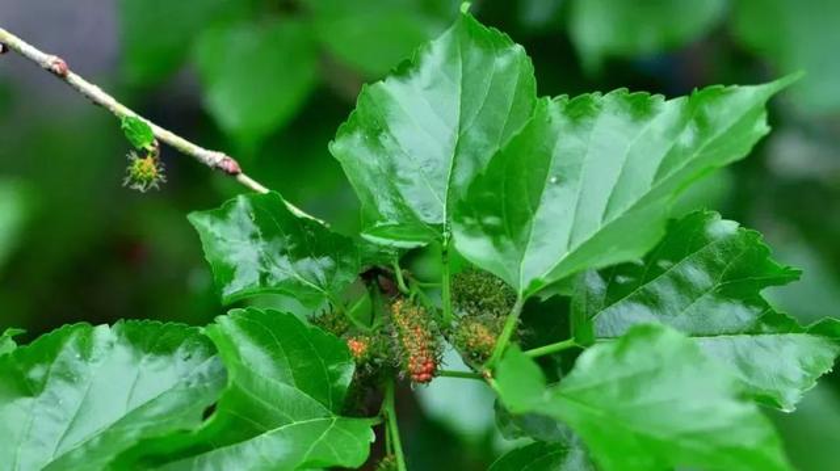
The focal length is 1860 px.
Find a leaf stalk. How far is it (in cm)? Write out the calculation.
Location: (551, 348)
Opposite edges: (526, 354), (576, 343)
Span in pixels = √((576 - 526)² + (354 - 343)²) = 51 px
Actual span ≈ 1.2 cm
Distance from the camera = focal length × actual span / span in pixels = 1860 × 1.2 / 51 = 43.8 cm
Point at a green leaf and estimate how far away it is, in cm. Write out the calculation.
Location: (600, 177)
Opposite edges: (458, 251), (789, 80)
Span in pixels = √((789 - 458)² + (251 - 80)²) = 373 px
Actual span ≈ 8.1 cm
Distance from the camera = focal length × actual span / span in pixels = 1860 × 8.1 / 373 = 40.4 cm
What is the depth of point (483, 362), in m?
0.413
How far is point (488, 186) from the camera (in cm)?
40.5
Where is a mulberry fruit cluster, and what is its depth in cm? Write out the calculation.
Location: (479, 314)
Opposite edges: (473, 364), (484, 272)
Span in pixels = √((484 - 473)² + (364 - 272)²) = 93 px
Actual span ≈ 2.1 cm
Distance from the camera = focal length × actual span / span in pixels = 1860 × 2.1 / 93 = 42.0 cm
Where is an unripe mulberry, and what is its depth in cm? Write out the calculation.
Location: (416, 340)
Opposite edges: (403, 299), (427, 382)
Span in pixels = √((427 - 403)² + (382 - 299)²) = 86 px
Actual span ≈ 1.9 cm
Distance from the camera = focal length × actual span / span in pixels = 1860 × 1.9 / 86 = 41.1 cm
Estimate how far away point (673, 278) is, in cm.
43.1
